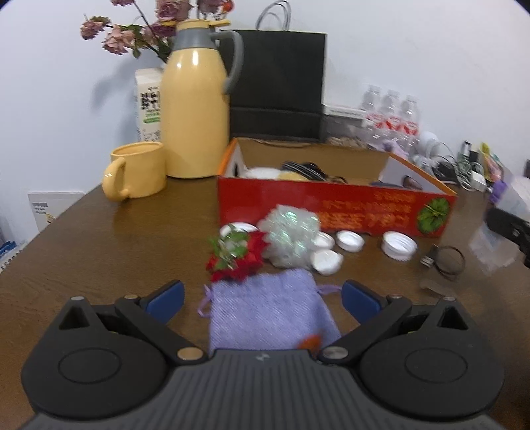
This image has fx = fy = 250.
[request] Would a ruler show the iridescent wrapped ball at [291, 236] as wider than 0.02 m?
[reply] Yes.
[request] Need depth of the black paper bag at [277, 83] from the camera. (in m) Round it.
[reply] ~0.50 m.
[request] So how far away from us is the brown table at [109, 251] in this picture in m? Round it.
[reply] ~0.24 m.
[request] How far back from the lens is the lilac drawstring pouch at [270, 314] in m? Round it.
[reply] ~0.18 m.
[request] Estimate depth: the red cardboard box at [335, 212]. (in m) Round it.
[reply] ~0.28 m.
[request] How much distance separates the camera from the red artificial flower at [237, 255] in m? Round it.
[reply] ~0.20 m.
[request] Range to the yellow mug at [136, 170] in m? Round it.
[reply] ~0.35 m.
